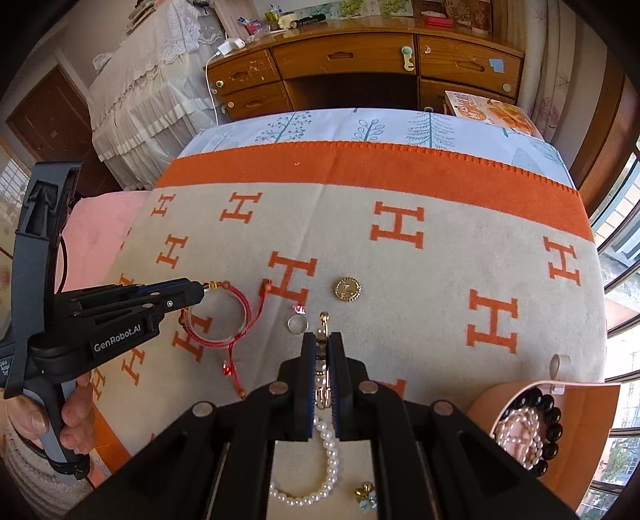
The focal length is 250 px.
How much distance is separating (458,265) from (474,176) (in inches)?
4.44

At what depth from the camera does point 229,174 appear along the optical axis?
0.982 ft

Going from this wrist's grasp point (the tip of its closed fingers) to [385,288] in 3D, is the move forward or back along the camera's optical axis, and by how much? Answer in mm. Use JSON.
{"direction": "forward", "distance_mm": 55}

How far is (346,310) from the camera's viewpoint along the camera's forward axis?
185 millimetres

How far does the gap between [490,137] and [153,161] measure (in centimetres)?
168.9

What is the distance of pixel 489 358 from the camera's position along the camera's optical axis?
0.462ft

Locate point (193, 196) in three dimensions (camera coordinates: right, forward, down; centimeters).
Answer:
(-18.2, 30.3, -11.3)

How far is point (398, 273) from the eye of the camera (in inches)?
7.34

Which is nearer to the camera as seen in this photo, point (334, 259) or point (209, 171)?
point (334, 259)

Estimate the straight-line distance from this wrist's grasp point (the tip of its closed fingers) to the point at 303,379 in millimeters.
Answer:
46

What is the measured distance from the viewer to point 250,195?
26.7 centimetres

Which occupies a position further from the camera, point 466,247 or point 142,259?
point 142,259

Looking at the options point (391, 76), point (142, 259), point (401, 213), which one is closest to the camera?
point (401, 213)

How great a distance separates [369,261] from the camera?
0.196m

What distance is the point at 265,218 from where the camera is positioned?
9.63 inches

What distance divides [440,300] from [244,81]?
41.39 inches

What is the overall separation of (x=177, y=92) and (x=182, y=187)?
899mm

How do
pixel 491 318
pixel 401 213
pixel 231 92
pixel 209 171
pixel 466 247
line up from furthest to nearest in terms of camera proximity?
pixel 231 92
pixel 209 171
pixel 401 213
pixel 466 247
pixel 491 318

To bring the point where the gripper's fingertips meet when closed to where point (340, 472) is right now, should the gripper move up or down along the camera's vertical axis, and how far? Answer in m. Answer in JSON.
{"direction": "down", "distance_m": 0.105}

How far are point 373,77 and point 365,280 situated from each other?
2.665 feet

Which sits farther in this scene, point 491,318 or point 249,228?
point 249,228

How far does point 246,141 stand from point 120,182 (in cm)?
215.9

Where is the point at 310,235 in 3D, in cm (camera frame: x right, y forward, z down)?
(-1.0, 22.1, -3.6)

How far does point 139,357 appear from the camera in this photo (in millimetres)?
216

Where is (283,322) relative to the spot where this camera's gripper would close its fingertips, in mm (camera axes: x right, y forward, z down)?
(-31, 64, 1)

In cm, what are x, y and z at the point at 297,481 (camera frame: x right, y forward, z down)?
(-1.8, 13.6, 15.5)

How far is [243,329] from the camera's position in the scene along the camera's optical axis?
0.653ft
